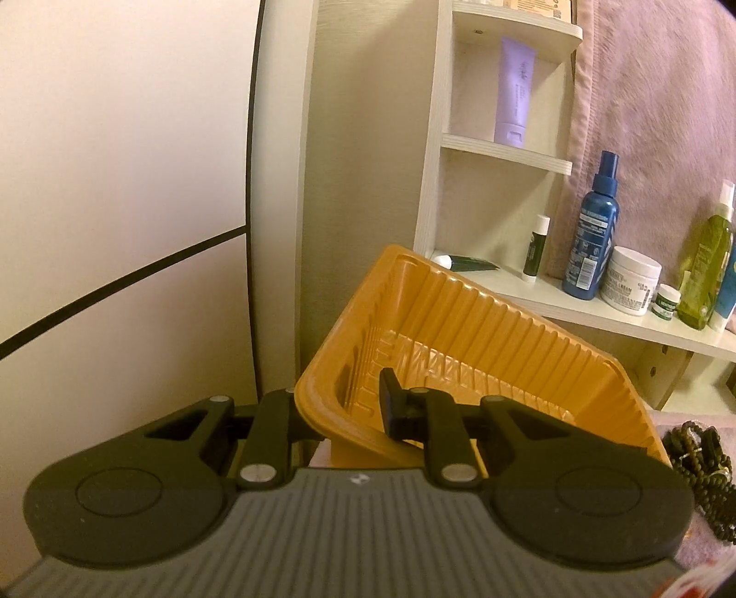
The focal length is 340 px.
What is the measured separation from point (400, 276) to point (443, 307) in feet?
0.146

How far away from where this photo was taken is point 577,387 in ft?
0.910

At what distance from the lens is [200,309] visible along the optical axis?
1.103ft

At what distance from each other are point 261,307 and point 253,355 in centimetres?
8.4

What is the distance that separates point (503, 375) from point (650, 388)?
24.5 centimetres

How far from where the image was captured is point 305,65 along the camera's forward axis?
31.4cm

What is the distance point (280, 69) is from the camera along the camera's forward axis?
1.051 ft

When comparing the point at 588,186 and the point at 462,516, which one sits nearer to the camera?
the point at 462,516

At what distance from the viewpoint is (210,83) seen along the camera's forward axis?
0.265 m

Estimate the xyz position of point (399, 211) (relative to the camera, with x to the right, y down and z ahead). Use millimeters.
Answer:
(43, -99, 398)

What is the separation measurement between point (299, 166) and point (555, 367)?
0.339 metres

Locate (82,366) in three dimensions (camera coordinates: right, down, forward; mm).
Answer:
(-216, 55, 195)

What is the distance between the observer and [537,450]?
62 mm

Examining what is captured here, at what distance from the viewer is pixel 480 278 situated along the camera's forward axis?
0.326 m

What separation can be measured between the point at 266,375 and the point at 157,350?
0.729ft

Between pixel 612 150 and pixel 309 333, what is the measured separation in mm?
469

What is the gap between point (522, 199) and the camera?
0.345 meters

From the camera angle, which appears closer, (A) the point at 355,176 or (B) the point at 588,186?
(B) the point at 588,186

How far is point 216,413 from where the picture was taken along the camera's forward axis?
0.259 feet

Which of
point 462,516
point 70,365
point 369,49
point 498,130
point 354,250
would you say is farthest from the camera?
point 354,250

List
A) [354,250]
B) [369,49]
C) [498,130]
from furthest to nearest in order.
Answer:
[354,250]
[369,49]
[498,130]

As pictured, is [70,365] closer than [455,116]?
Yes

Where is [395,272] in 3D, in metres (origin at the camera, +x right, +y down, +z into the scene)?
(0.026, -0.018, 0.269)
